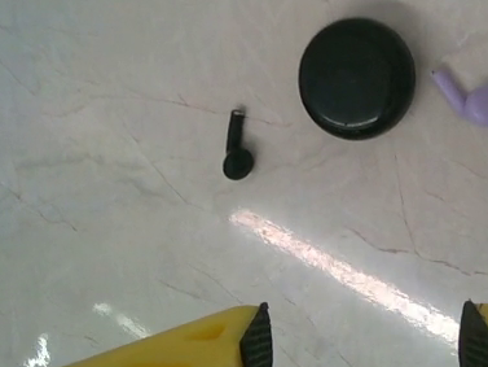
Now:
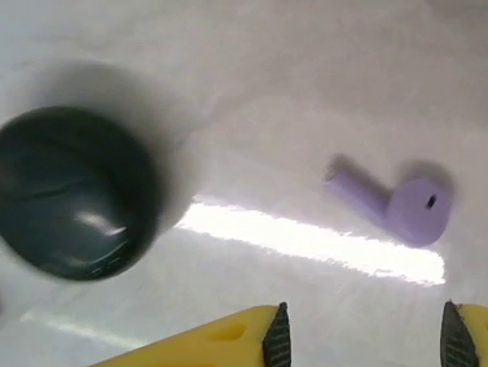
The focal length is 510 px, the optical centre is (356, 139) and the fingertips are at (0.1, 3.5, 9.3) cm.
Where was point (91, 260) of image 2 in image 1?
[354, 123]
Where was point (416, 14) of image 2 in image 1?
out of view
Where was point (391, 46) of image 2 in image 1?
out of view
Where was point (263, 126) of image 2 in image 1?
out of view
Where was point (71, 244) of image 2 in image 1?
[345, 108]
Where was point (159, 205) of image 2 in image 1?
[408, 101]
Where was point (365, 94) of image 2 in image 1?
out of view
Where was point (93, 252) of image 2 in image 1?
[358, 117]
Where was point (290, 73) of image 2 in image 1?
out of view
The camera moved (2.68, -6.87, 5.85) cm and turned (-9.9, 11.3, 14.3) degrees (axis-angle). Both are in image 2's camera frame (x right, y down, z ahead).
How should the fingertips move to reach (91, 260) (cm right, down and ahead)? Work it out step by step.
Match in image 1: (354, 123)
Lens distortion: small
Without the rotation = (354, 123) rotated by (9.9, -11.3, -14.3) degrees = (236, 47)
Disparity in y = 47 − 260 = -213 px
Pixels from centre = 47 − 139 = -92 px
Depth = (focal length × move down − pixels from centre × move ahead) / disparity = (510 × (-6.87) − (-92) × 5.85) / (-213) = (-3503.7 − (-538.2)) / (-213) = -2965.5 / (-213) = 13.9 cm
Right of the camera = (x − centre x) × depth / focal length = (91 − 356) × 13.9 / 510 = -7.2 cm
Down from the camera = (y − centre y) × depth / focal length = (260 − 139) × 13.9 / 510 = 3.3 cm
From the fingertips = (right, down, depth) − fingertips = (-7.2, 3.3, 13.9) − (0.1, 3.5, 9.3) = (-7.3, -0.2, 4.6) cm
Would the fingertips close on that exact spot? no
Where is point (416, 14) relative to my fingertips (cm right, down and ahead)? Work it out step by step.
Match in image 1: out of view, so can't triangulate
Depth ≈ 11.8 cm
Right of the camera = (x − centre x) × depth / focal length = (416 − 356) × 11.8 / 510 = 1.4 cm
Down from the camera = (y − centre y) × depth / focal length = (14 − 139) × 11.8 / 510 = -2.9 cm
From the fingertips = (right, down, depth) − fingertips = (1.4, -2.9, 11.8) − (0.1, 3.5, 9.3) = (1.3, -6.4, 2.5) cm
Would the fingertips close on that exact spot? no
